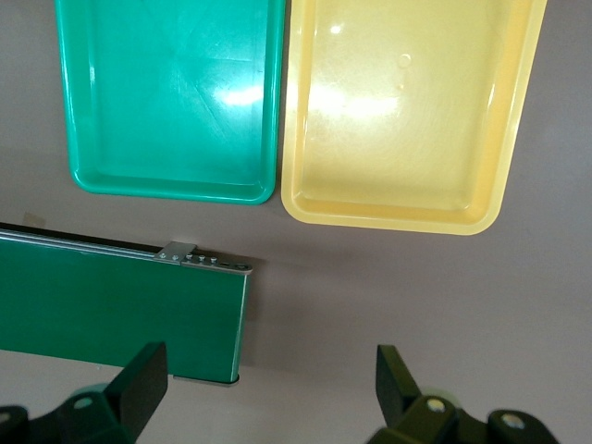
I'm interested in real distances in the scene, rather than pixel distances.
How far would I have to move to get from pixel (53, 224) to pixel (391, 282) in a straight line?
46.3 cm
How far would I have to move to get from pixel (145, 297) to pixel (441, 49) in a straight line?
45.0 cm
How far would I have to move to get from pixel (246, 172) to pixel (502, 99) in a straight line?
31.3 cm
